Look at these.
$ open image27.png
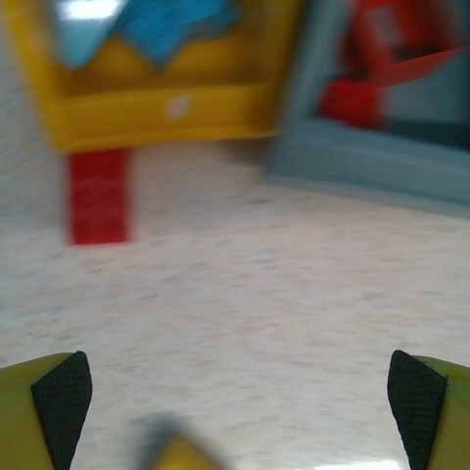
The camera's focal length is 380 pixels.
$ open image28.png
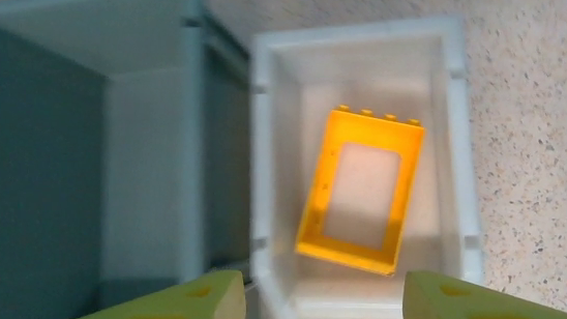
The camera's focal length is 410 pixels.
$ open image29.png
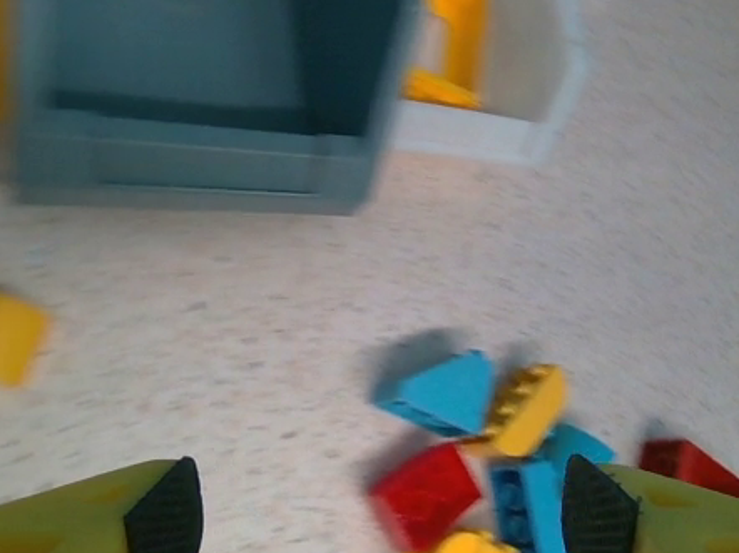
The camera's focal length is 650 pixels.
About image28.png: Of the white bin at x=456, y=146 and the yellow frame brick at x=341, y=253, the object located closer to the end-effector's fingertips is the white bin.
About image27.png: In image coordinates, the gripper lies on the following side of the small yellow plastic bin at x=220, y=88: right.
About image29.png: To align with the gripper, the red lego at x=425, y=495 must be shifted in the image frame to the left.
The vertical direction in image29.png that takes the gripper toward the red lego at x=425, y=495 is down.
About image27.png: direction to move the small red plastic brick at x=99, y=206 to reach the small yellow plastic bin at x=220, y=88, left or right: right
